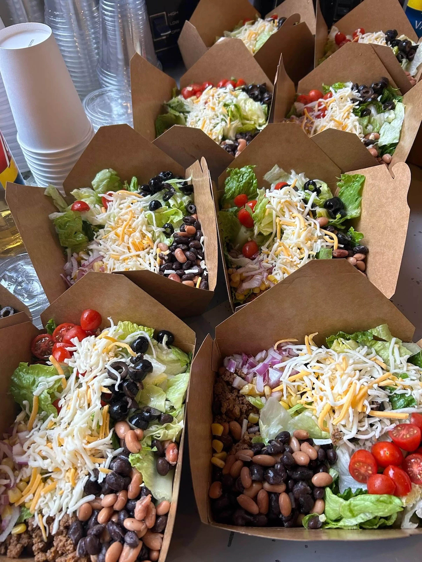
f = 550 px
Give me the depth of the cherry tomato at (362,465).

Approximately 429mm.

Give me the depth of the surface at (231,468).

Approximately 442mm.

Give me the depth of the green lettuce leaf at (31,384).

Approximately 460mm.

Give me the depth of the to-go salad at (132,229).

Approximately 578mm.

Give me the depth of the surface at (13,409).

Approximately 470mm.

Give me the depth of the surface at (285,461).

Approximately 434mm.

